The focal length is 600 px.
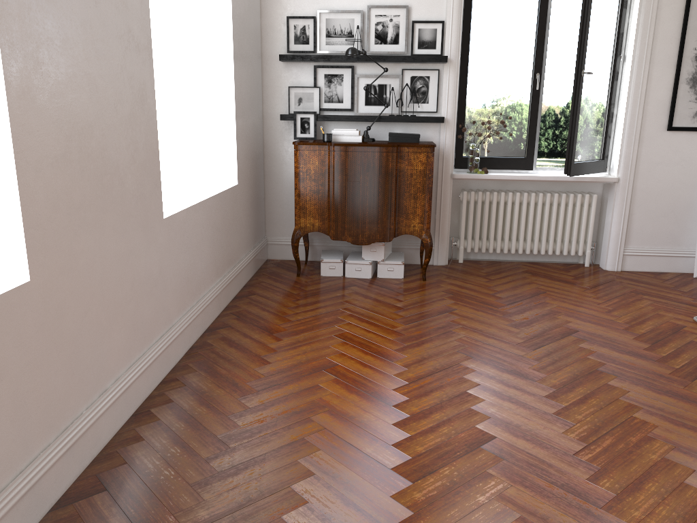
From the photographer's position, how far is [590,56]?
5.28 meters

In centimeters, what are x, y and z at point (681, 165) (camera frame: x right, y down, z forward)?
(309, -102, 560)

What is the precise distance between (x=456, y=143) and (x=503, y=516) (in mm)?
4311

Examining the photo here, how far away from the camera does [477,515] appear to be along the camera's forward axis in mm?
2290

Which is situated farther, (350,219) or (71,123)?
(350,219)

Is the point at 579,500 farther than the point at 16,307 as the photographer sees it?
Yes

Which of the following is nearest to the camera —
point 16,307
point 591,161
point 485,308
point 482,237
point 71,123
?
point 16,307

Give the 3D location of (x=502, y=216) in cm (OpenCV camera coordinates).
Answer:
(152, -58, 597)

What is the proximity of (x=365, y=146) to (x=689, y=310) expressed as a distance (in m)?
2.90

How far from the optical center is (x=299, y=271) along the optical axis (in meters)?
5.51

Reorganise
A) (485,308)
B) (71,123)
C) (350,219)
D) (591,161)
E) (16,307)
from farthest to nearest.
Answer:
(591,161) > (350,219) > (485,308) > (71,123) > (16,307)

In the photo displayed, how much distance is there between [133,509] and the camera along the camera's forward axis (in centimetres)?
230

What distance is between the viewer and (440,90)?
5.59 m

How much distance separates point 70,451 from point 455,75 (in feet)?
14.8

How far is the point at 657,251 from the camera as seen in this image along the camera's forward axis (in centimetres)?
582

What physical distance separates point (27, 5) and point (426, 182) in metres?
3.59

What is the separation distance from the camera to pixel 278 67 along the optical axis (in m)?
5.65

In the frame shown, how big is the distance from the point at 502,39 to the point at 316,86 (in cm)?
182

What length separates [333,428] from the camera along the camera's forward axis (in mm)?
2907

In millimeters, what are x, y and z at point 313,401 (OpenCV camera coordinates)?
(-184, 665, 3166)

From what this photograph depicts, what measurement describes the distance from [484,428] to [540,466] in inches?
14.3

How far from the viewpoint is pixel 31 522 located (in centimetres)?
217

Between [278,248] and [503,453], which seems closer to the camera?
[503,453]
